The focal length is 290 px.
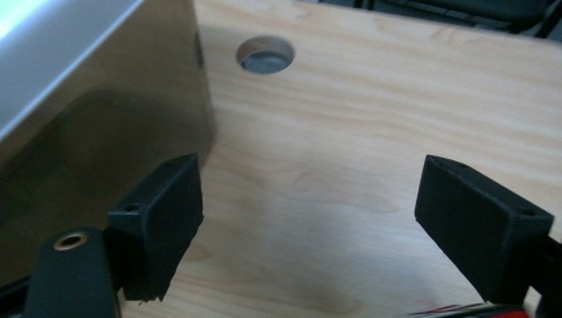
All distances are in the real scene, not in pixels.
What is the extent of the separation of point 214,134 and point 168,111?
5.8 centimetres

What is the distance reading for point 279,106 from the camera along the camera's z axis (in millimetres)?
213

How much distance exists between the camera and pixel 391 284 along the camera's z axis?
15.0cm

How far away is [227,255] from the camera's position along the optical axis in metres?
0.159

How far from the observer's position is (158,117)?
0.132 m

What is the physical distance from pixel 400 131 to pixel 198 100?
13.6 centimetres

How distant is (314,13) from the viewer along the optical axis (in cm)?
27.2

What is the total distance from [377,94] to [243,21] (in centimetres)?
14.2

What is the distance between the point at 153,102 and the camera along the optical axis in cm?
13.1

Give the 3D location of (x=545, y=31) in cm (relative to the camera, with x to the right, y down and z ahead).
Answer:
(55.7, -26.8, 60.4)

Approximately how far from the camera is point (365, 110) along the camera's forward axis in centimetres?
21.0

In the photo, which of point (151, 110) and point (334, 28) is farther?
point (334, 28)

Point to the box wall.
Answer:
(100,107)

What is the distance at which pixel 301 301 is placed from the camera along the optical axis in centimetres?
14.6

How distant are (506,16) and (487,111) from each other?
0.561 metres

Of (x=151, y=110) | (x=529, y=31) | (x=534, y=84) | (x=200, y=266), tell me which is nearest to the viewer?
(x=151, y=110)

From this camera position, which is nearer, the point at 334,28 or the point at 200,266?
the point at 200,266

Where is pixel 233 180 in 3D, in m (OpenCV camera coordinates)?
(-0.029, 0.014, 0.183)
